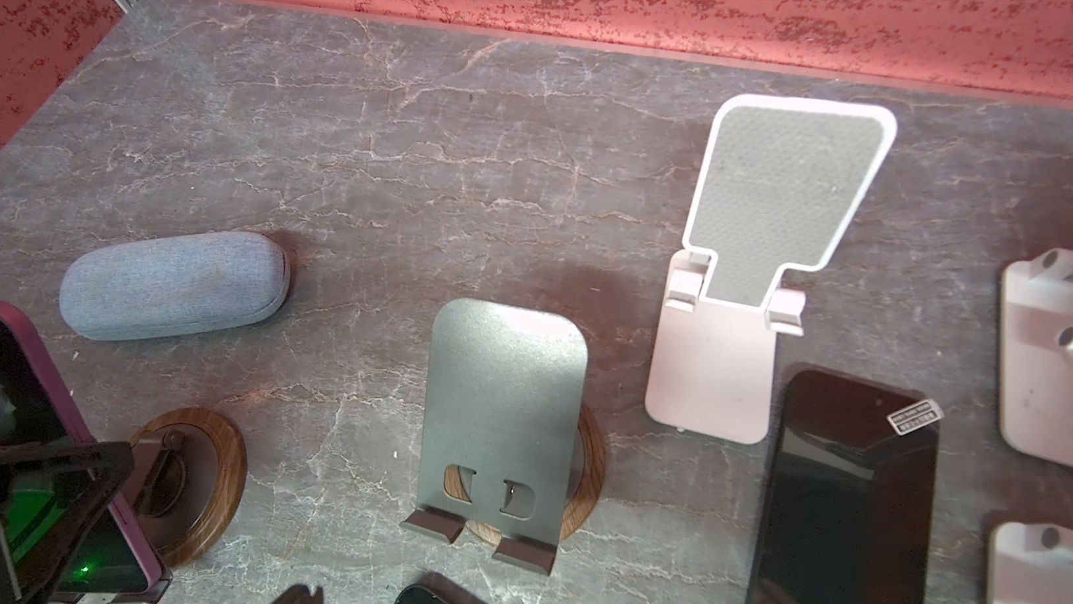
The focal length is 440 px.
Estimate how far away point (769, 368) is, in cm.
25.4
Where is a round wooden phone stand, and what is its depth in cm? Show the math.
Location: (202, 481)
Edges: (158, 416), (219, 538)
Span in pixels = sqrt((219 - 158)^2 + (538 - 416)^2) = 136 px
Real span: about 8.9 cm
Depth = focal length * real span / span in pixels = 440 * 8.9 / 136 = 28.8 cm
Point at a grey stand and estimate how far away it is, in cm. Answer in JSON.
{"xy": [500, 414], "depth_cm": 18.5}
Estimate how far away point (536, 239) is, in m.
0.313
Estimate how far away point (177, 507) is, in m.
0.262
